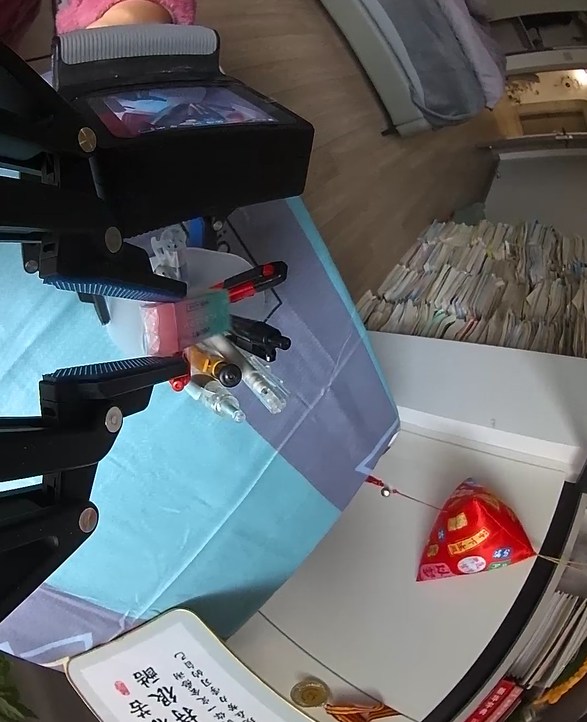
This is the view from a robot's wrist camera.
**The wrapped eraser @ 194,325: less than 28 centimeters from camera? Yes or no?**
Yes

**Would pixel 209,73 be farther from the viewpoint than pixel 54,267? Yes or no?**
Yes

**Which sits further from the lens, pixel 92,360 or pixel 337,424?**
pixel 337,424

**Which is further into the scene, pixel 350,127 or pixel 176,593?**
pixel 350,127

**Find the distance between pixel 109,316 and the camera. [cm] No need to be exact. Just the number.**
19

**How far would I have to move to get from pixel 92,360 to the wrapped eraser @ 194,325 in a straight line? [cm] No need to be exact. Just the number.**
14

